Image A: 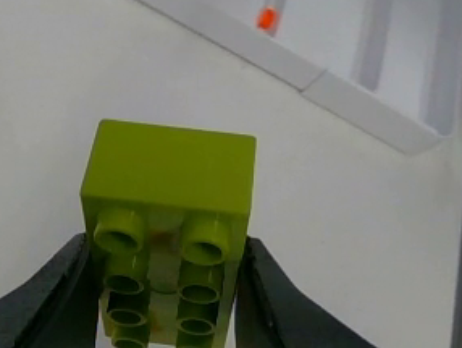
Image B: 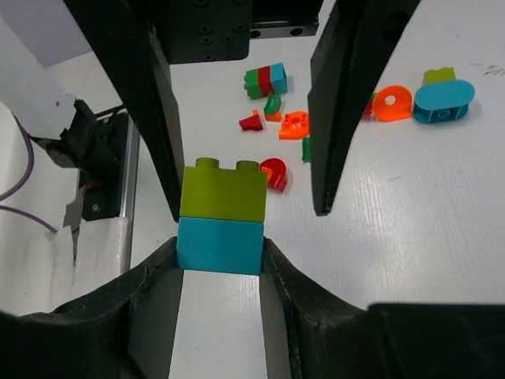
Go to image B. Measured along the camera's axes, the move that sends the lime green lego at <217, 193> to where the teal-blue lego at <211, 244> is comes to 2 mm to the left, 18 mm down and 2 mm back.
